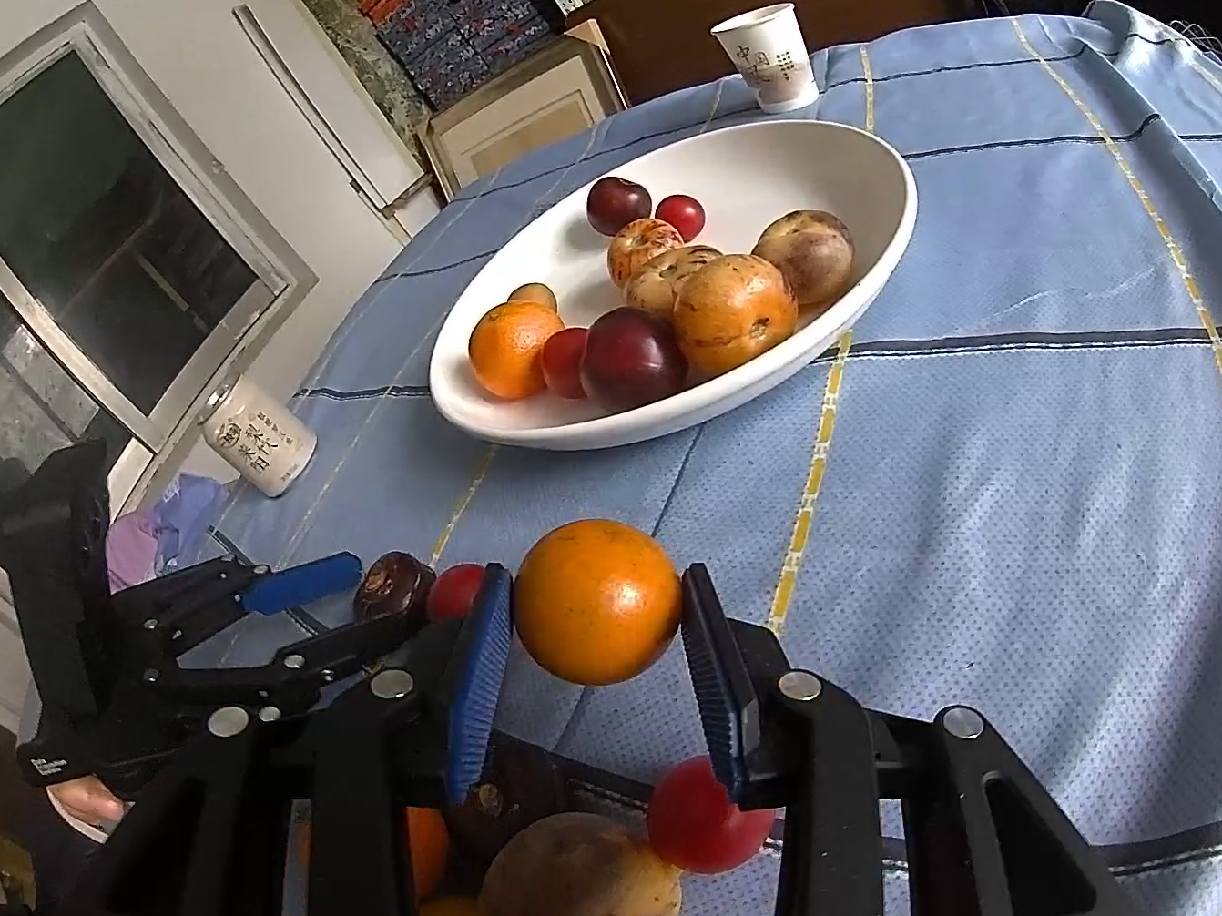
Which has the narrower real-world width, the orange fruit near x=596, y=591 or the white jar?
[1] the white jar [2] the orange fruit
2

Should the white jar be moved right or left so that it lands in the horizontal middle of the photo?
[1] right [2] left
1

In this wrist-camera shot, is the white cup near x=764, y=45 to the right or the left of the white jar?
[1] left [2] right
2

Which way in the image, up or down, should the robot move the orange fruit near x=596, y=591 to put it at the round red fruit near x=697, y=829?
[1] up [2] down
2

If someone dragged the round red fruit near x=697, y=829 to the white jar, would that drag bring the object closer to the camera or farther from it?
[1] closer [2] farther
2

